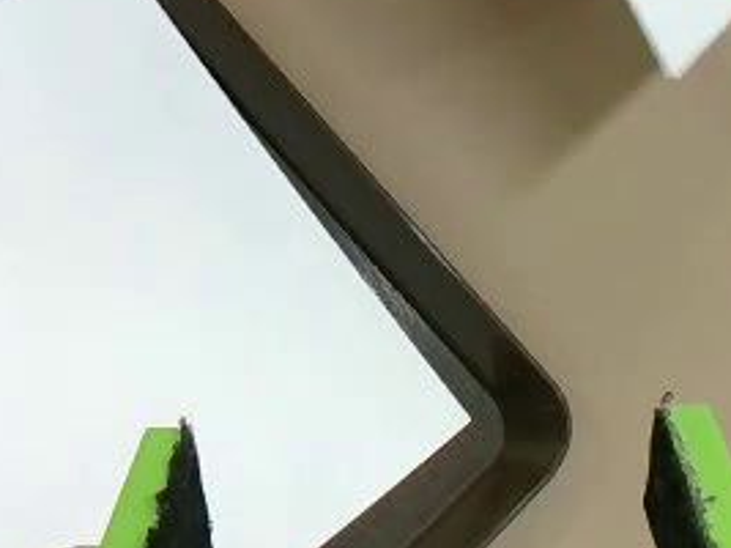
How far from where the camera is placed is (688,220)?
513mm

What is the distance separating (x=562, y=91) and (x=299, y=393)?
21.2cm

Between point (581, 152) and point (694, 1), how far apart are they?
109mm

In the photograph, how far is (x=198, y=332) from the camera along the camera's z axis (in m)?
0.433

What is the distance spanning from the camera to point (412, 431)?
0.448m

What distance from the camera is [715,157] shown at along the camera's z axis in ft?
1.727

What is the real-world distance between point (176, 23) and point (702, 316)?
0.308 metres

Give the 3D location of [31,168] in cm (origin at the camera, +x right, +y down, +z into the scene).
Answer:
(-15.1, -4.5, 42.8)

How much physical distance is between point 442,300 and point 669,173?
0.158 metres

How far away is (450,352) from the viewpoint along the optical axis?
1.509ft

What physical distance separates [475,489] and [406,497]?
0.107ft

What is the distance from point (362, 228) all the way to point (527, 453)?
0.421ft

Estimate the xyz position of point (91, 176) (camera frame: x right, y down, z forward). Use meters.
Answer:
(-0.124, -0.042, 0.435)

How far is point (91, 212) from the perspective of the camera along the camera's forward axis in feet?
1.417

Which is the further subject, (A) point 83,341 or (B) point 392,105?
(B) point 392,105

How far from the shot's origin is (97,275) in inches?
16.80

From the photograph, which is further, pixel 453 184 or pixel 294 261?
pixel 453 184

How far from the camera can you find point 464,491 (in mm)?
449

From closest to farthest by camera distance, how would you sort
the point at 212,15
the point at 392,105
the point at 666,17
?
the point at 666,17, the point at 212,15, the point at 392,105

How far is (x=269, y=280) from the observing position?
0.446 m

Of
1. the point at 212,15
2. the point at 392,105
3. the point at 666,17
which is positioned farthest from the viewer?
the point at 392,105

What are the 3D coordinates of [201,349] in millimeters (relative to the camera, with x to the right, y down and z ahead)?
(-72, 34, 432)

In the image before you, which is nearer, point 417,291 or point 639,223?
point 417,291
